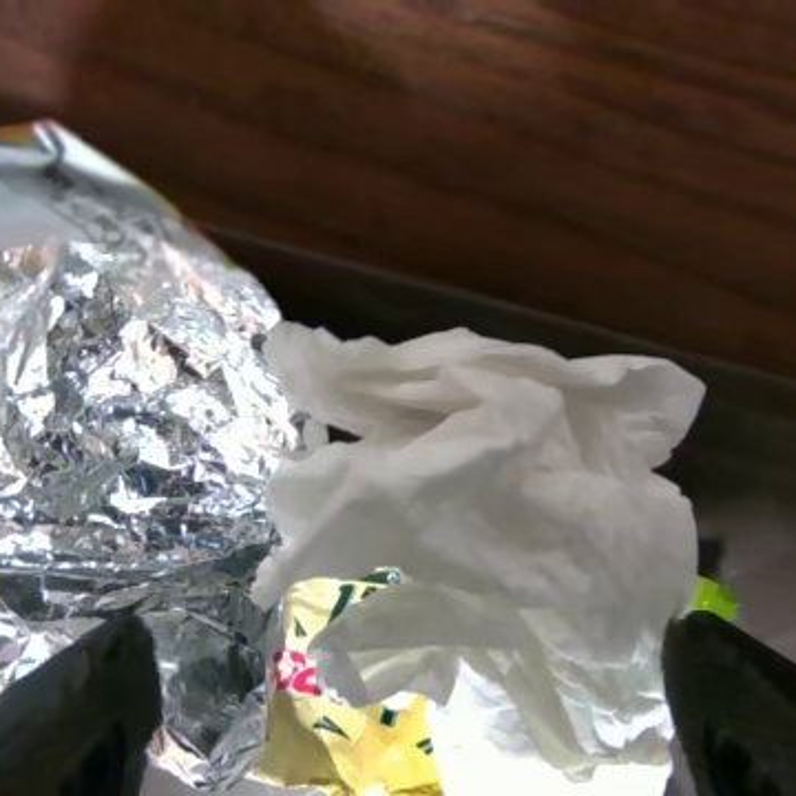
Relative to the gripper, where exactly is the wrapper at (54,438): left/right, above/below, ahead/behind, in mm? Reply in plain English.
=> That's 44 millimetres left, 27 millimetres up and 9 millimetres forward.
In the wrist view, how should the gripper be shifted to sit in line with the white tissue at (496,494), in mm? Reply in plain English.
=> Correction is 11 millimetres right and 26 millimetres up.
Estimate how far from the lens the white tissue is. (Unit: mm) Reply in plain English.
=> About 83 millimetres from the camera.
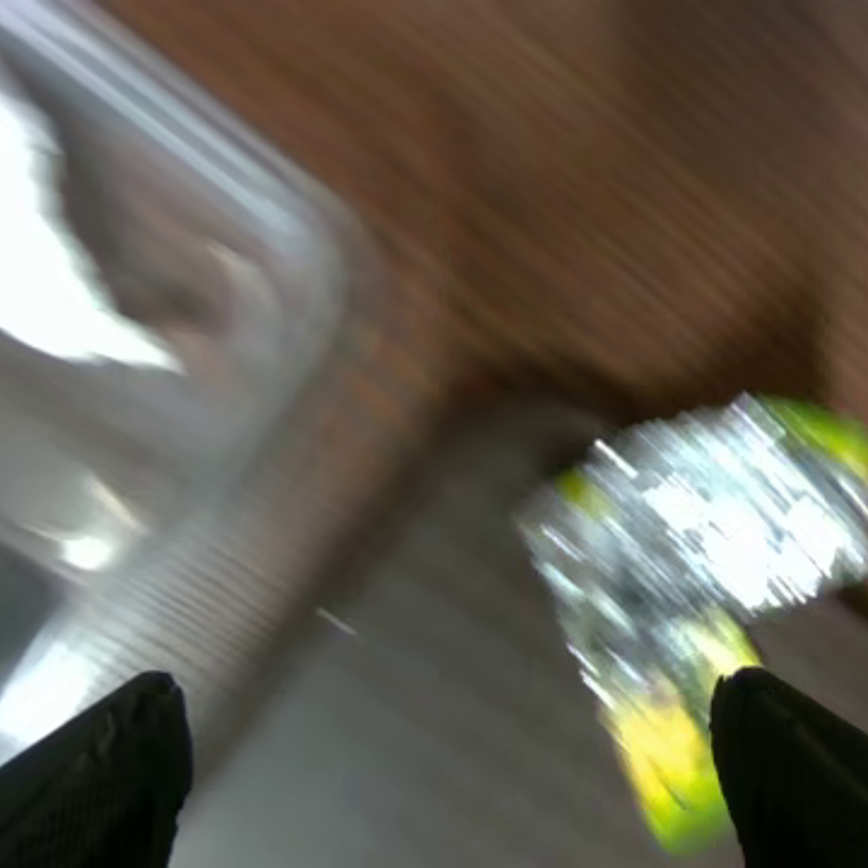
Estimate how far from the lens the wrapper at (710,522) is. (Unit: mm) Reply in plain English.
=> About 221 millimetres from the camera.
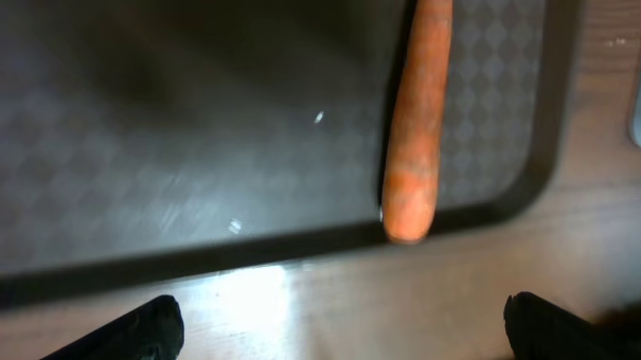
Estimate how far from the lens the brown serving tray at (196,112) is. (Unit: mm) Reply in plain English.
=> About 160 millimetres from the camera.
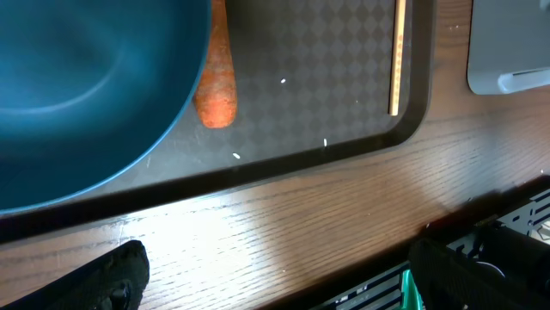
Estimate how far from the lens the carrot is. (Unit: mm) Reply in plain English.
=> About 176 millimetres from the camera.
